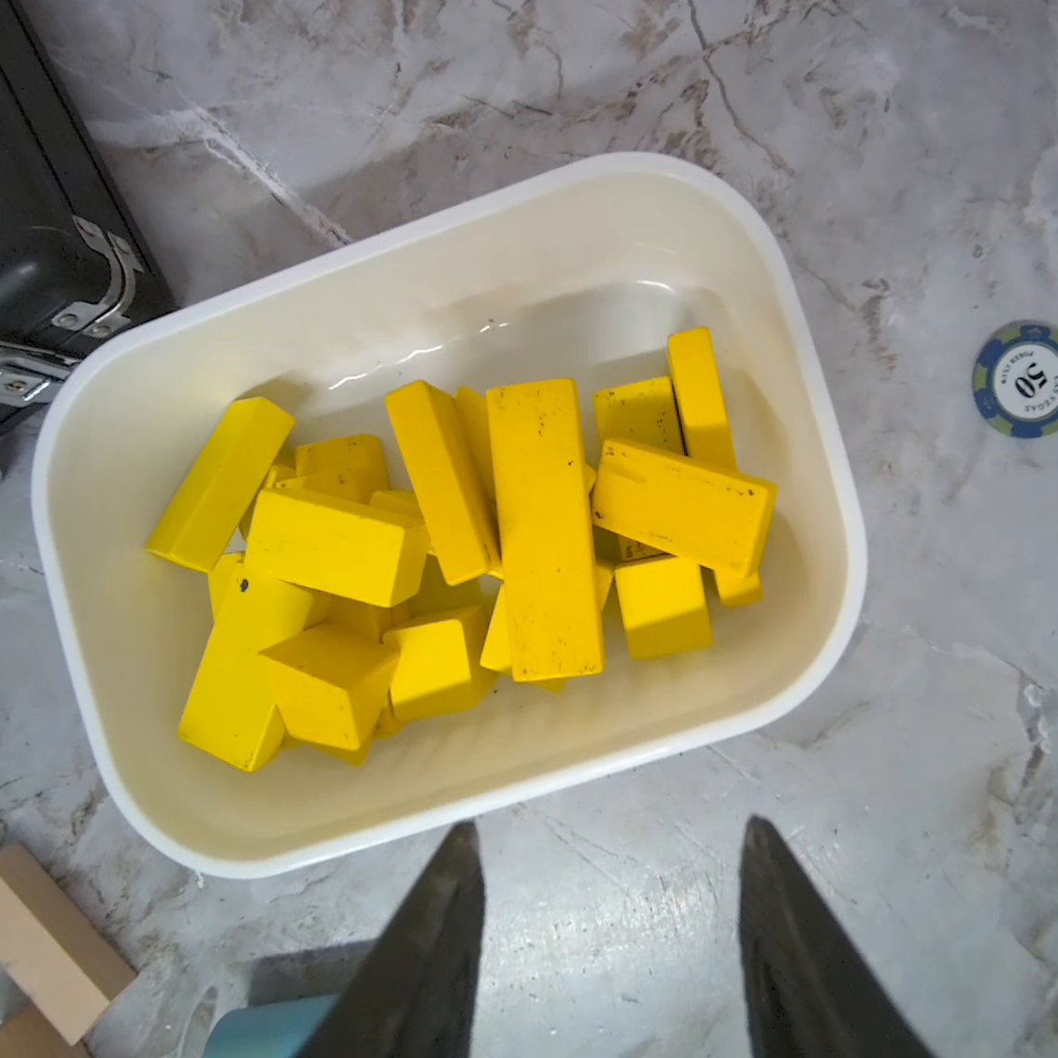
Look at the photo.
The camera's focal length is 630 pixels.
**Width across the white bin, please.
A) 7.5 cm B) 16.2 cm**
B)

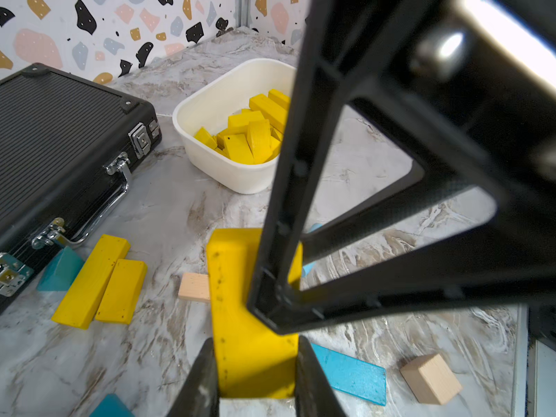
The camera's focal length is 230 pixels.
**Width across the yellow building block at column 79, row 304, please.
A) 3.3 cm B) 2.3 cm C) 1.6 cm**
A)

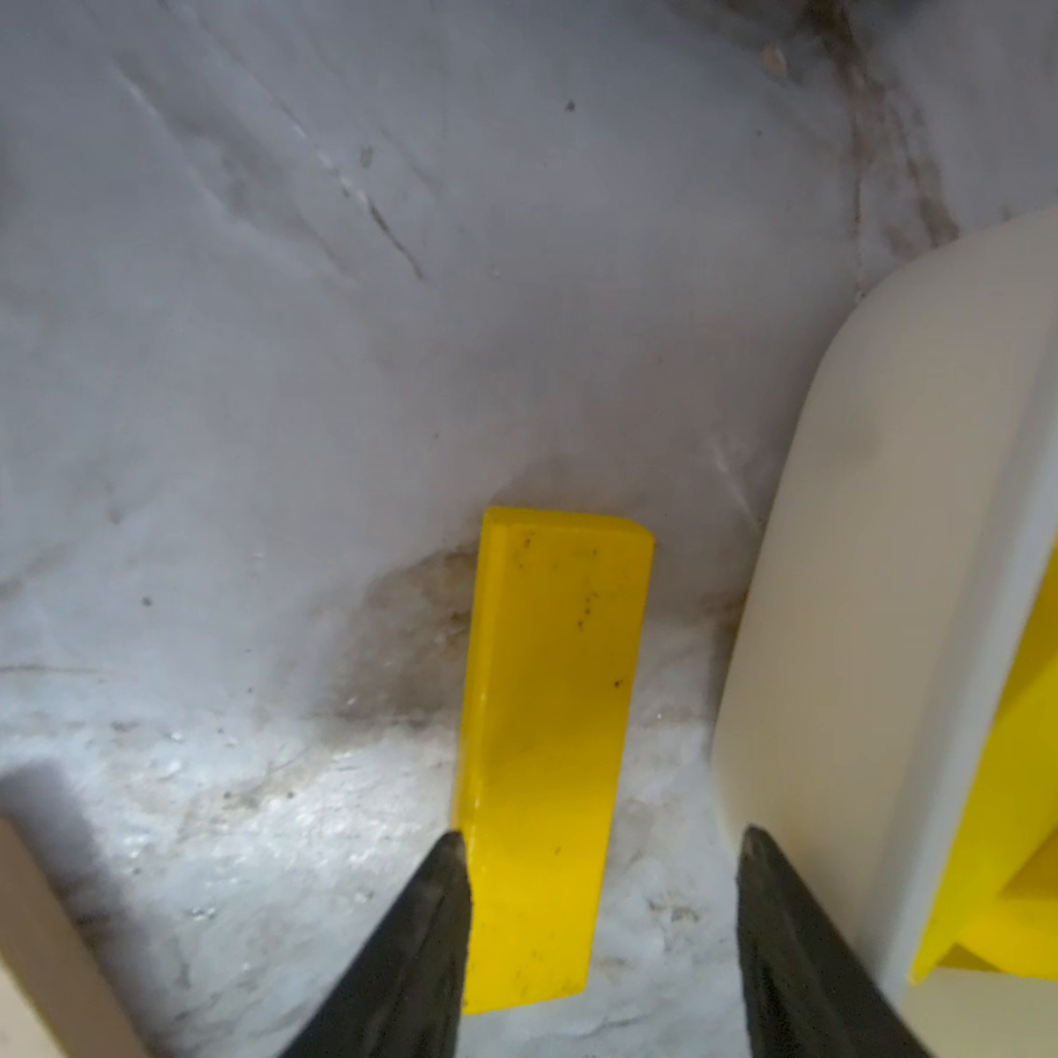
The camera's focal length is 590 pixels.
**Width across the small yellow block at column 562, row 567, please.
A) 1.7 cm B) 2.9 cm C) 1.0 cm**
B)

